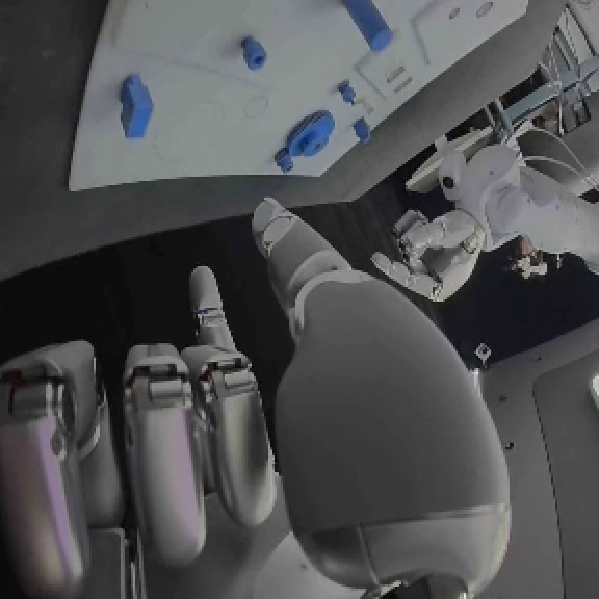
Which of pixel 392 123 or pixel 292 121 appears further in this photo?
pixel 392 123

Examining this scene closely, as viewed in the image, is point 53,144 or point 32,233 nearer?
point 53,144

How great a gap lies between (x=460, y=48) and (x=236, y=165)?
0.31 metres

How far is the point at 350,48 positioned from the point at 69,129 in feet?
0.73

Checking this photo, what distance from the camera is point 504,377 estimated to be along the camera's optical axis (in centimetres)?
230.0

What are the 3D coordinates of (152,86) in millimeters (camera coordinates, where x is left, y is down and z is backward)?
(90, -109, -142)

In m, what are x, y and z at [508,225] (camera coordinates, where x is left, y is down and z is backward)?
(-0.294, -0.086, -0.328)

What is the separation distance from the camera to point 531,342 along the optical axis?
93.96 inches

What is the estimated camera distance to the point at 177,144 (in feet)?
0.67

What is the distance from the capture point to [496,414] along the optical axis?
1.92 meters

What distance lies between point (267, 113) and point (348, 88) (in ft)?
0.29

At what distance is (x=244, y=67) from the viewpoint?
0.16 metres

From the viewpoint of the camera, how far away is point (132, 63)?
0.12m

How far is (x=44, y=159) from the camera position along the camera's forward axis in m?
0.13

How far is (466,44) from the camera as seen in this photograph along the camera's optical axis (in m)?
0.27

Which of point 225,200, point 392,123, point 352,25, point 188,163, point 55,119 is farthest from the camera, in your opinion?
point 392,123

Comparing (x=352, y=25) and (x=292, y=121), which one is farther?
(x=292, y=121)

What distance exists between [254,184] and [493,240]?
359 mm

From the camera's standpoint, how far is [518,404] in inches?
74.09

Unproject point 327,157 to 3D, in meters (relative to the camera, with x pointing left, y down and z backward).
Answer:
(-0.045, -0.177, -0.413)

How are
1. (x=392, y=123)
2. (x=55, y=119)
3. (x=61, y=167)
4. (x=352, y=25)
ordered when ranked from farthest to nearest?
1. (x=392, y=123)
2. (x=352, y=25)
3. (x=61, y=167)
4. (x=55, y=119)

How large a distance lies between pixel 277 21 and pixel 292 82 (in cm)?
6.9

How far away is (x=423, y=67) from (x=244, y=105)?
237mm
